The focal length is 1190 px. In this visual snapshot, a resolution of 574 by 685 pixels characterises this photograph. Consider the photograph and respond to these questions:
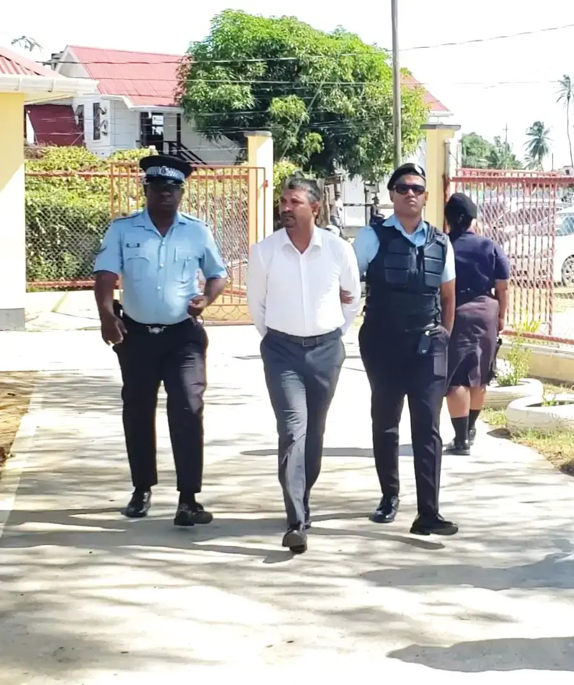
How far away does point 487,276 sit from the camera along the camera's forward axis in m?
7.62

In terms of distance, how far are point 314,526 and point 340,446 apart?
2.11 meters

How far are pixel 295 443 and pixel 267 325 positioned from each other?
60 centimetres

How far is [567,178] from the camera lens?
1070 cm

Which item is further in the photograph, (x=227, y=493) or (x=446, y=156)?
(x=446, y=156)

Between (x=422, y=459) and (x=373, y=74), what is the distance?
34744mm

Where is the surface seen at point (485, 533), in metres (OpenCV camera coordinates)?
(0.99, 0.95, 5.89)

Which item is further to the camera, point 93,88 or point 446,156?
point 93,88

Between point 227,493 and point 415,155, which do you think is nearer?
point 227,493

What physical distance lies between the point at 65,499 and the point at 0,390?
4067mm

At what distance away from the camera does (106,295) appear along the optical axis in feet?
19.2

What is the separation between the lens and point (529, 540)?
5766 millimetres

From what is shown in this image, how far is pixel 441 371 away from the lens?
5883 mm

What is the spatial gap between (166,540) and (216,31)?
35126 mm

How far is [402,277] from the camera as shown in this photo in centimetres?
580

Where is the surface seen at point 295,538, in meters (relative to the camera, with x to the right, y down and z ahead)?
(0.04, 0.90, 5.45)

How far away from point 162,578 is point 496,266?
352 centimetres

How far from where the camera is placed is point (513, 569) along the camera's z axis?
5.28 m

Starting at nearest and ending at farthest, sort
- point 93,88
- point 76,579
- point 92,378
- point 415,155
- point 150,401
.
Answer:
point 76,579, point 150,401, point 92,378, point 93,88, point 415,155

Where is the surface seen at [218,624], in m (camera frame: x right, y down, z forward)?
(-0.26, 1.07, 4.48)

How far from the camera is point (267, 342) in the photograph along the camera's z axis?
5738 millimetres

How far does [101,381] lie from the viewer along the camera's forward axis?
11.1 meters

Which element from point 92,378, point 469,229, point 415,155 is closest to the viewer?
point 469,229
